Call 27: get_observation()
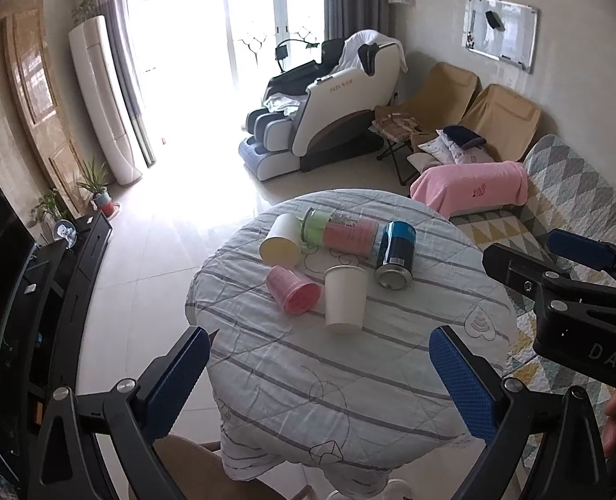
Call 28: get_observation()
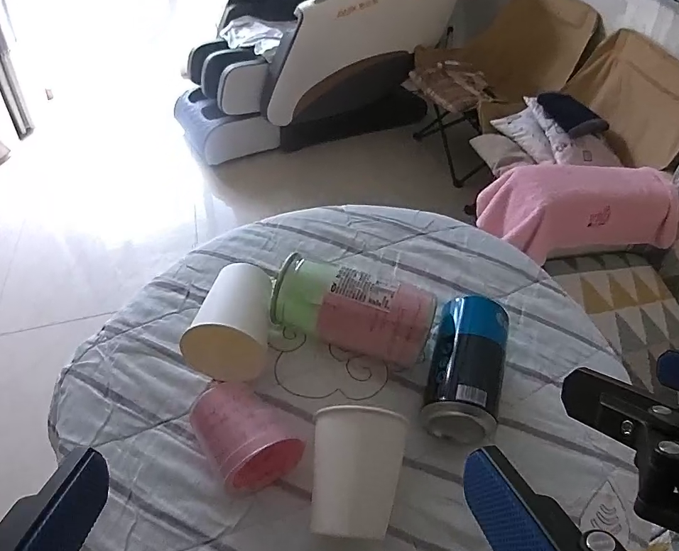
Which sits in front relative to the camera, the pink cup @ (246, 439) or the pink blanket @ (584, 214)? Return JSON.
{"result": "pink cup"}
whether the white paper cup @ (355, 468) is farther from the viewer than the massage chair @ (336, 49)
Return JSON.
{"result": false}
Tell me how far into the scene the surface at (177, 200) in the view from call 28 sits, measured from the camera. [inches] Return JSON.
{"result_in": 63}
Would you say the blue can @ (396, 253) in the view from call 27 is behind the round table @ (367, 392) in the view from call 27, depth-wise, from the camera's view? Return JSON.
{"result": true}
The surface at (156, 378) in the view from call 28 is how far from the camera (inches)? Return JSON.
{"result_in": 14}
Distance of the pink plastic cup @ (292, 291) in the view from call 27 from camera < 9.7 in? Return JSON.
{"result": false}
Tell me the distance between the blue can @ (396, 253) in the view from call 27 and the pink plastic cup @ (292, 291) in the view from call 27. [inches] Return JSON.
{"result_in": 7}
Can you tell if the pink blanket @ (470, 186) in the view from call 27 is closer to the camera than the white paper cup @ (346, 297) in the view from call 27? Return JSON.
{"result": false}
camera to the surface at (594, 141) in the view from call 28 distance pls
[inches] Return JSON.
{"result_in": 47}
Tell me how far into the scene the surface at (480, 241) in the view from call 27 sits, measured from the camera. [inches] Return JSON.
{"result_in": 36}
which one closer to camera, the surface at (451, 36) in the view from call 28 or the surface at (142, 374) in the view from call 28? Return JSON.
{"result": "surface at (142, 374) in the view from call 28"}
